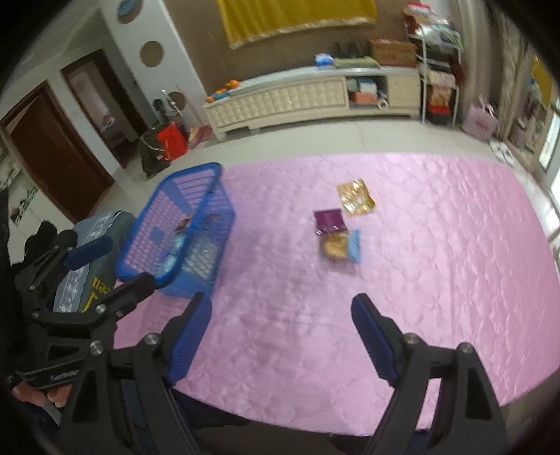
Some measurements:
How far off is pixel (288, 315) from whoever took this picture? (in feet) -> about 1.1 ft
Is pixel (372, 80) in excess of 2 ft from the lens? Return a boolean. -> true
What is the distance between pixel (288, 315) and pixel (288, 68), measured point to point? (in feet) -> about 6.2 ft
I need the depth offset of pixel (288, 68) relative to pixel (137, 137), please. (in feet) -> about -4.6 ft
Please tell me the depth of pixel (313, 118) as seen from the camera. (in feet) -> about 4.8 ft
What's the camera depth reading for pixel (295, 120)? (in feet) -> about 4.9 ft
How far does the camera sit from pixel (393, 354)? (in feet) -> about 0.2 ft
